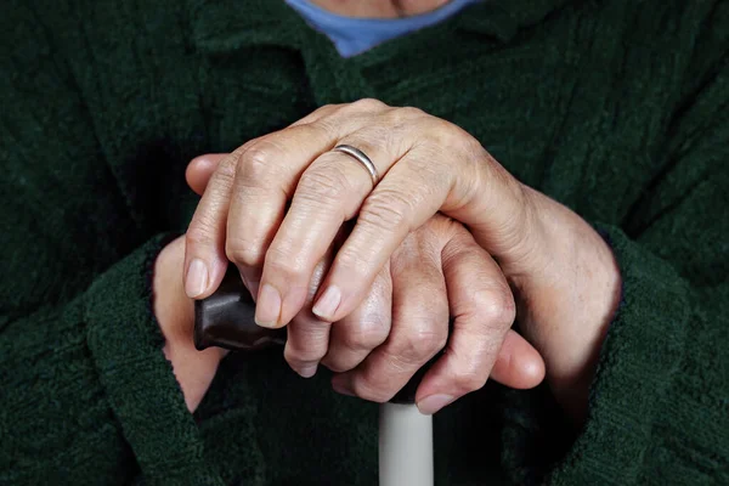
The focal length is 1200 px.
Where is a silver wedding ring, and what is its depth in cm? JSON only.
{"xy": [360, 159], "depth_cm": 46.9}
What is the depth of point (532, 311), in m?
0.555
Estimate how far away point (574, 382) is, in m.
0.557
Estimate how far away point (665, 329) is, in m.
0.541
